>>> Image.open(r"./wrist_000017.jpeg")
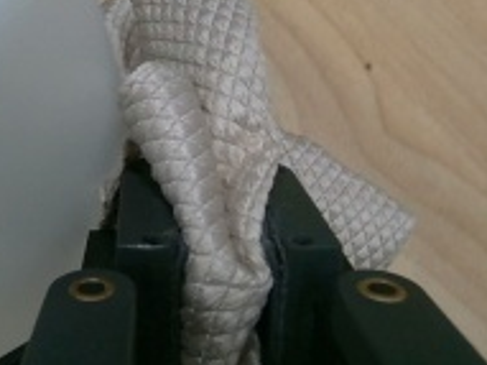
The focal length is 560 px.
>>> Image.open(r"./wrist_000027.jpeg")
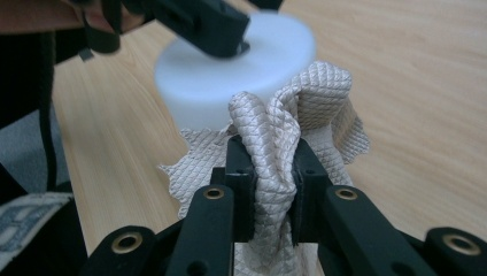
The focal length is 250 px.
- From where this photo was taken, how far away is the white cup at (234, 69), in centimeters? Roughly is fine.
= 11
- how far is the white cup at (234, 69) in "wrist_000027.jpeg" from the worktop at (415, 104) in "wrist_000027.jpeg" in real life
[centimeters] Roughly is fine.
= 20
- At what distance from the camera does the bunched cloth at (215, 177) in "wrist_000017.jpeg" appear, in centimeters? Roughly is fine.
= 9
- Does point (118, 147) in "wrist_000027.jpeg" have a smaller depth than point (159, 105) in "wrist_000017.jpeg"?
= no
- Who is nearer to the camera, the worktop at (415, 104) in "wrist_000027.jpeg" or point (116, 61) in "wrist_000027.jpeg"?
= worktop at (415, 104) in "wrist_000027.jpeg"
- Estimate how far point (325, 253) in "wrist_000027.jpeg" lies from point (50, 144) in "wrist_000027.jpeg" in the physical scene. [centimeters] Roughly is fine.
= 39
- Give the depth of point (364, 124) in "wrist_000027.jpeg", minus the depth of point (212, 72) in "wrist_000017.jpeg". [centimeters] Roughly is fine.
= 13
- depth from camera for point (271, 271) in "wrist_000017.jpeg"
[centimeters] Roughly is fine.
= 8
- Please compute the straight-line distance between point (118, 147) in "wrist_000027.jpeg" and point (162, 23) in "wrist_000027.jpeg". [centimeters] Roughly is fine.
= 20
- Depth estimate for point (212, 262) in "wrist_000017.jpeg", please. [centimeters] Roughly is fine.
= 8
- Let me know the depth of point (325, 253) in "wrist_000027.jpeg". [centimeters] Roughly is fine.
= 7
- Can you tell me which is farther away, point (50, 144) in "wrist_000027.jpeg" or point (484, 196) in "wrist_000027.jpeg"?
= point (50, 144) in "wrist_000027.jpeg"
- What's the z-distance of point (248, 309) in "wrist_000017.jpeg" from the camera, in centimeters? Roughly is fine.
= 8
